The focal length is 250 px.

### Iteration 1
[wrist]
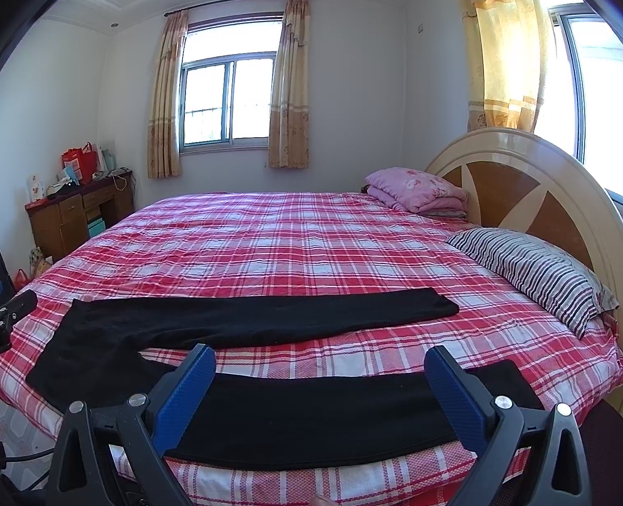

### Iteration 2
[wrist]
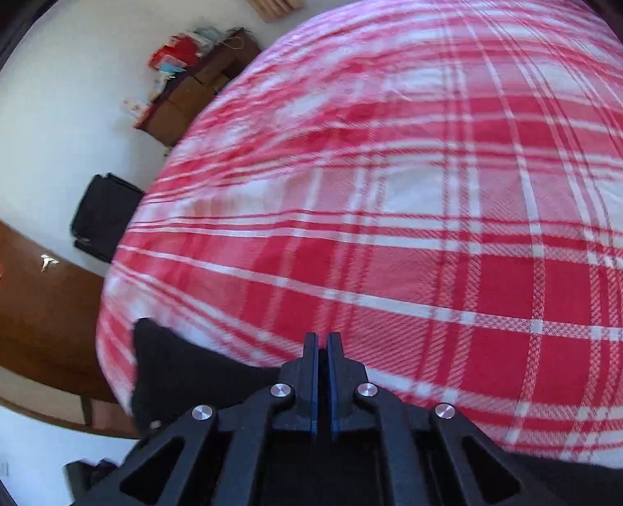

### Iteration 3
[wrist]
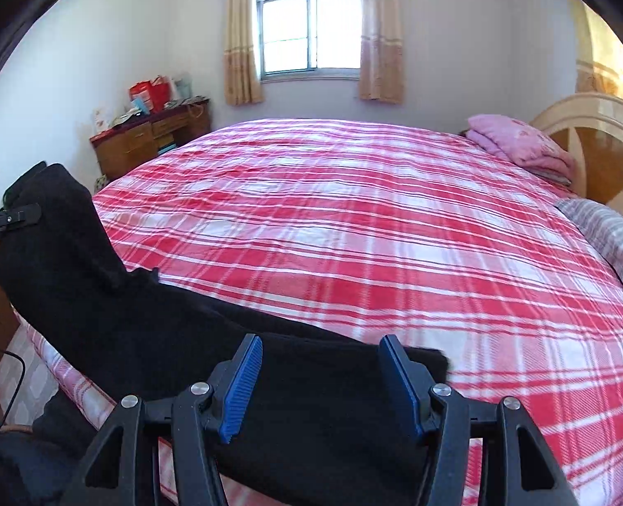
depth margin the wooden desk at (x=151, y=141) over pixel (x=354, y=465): 1554 mm
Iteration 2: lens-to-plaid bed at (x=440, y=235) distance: 138 mm
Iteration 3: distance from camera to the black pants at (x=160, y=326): 230 mm
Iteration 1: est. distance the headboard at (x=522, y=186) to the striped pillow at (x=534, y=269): 550 mm
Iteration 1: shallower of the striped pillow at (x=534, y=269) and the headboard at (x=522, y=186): The striped pillow
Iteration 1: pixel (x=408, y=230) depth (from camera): 935 mm
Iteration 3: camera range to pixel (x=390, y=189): 489 mm
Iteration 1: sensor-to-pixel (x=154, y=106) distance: 1857 mm
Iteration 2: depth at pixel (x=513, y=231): 112 mm
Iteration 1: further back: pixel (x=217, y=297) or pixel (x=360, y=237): Pixel (x=360, y=237)
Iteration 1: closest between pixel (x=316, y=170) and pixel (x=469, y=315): Pixel (x=469, y=315)
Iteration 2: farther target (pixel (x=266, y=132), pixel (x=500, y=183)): Pixel (x=266, y=132)
